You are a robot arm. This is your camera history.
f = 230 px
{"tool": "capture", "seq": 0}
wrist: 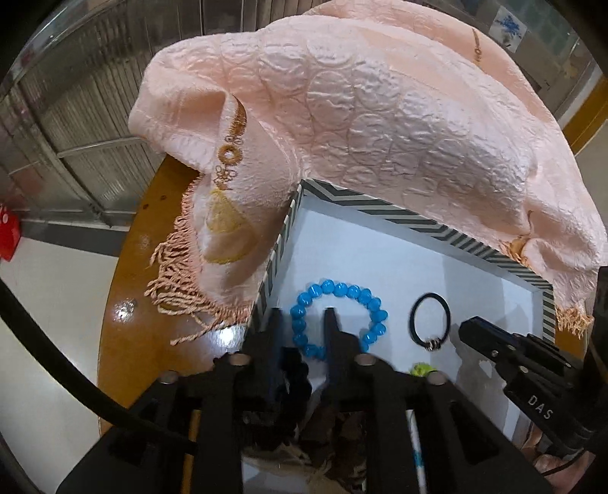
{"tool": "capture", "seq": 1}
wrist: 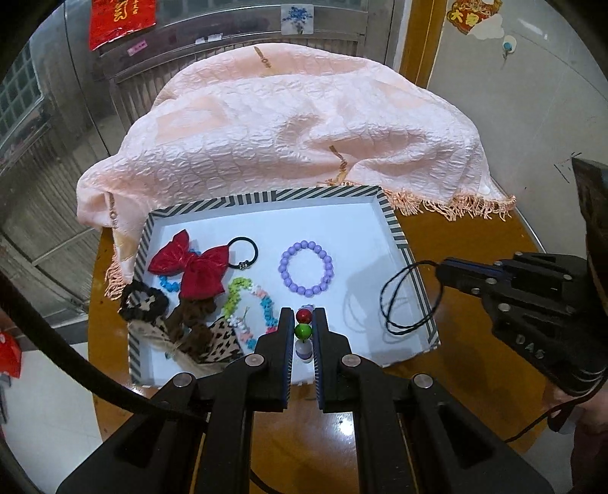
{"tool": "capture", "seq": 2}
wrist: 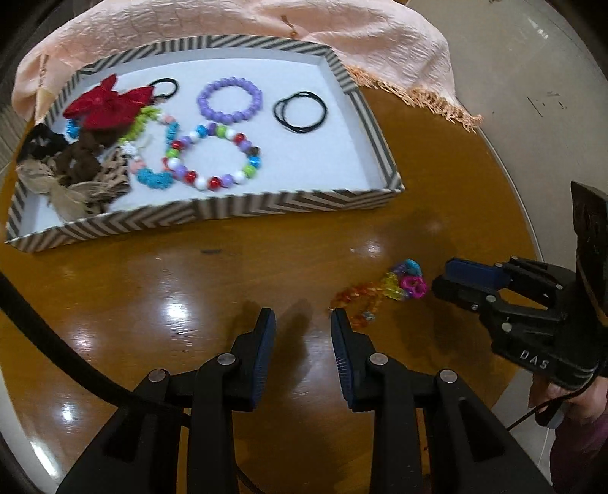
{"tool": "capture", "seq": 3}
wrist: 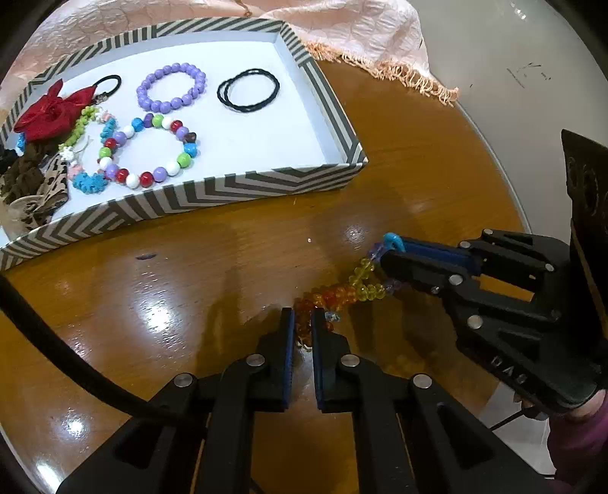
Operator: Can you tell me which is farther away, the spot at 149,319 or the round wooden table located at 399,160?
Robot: round wooden table located at 399,160
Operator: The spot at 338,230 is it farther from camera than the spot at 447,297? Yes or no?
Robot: Yes
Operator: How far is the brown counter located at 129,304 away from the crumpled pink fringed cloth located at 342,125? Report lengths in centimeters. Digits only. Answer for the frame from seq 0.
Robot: 20.3
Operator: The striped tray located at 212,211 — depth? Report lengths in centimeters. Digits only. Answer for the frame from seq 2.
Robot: 13.2
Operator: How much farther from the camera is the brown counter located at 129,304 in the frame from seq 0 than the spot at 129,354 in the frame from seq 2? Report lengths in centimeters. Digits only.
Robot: 3.2
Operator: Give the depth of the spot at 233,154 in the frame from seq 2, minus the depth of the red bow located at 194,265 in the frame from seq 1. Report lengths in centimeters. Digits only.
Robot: -7.6
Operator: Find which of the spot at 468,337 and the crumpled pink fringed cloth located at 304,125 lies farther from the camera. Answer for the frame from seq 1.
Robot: crumpled pink fringed cloth located at 304,125
